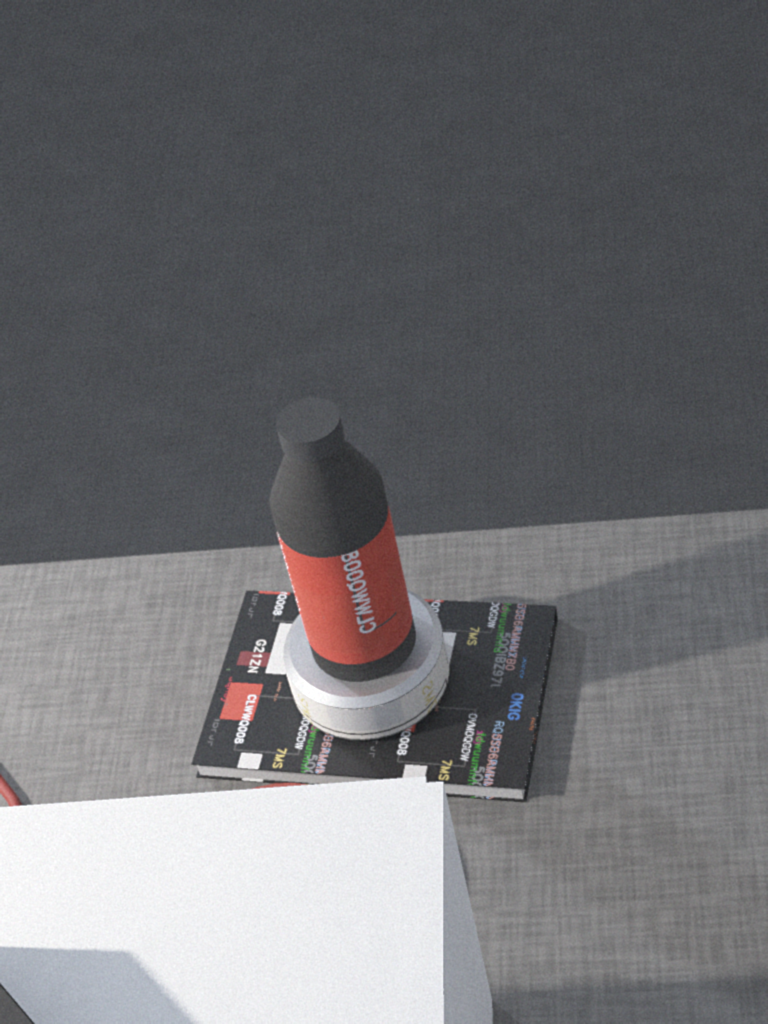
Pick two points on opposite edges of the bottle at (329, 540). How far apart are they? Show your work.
True size ≈ 5.4 cm
Endpoints: (283, 552), (392, 525)
Size in pixels = √((392 − 283)² + (552 − 525)²) = 112 px
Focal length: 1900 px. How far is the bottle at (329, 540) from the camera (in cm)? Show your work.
Depth = focal length × true size ÷ size in pixels = 1900 × 5.4 ÷ 112 = 91.6 cm
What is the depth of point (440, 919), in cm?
72.3
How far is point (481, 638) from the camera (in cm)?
102.9
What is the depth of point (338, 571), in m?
0.914
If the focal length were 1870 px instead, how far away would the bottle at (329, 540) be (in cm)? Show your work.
Depth = focal length × true size ÷ size in pixels = 1870 × 5.4 ÷ 112 = 90.2 cm
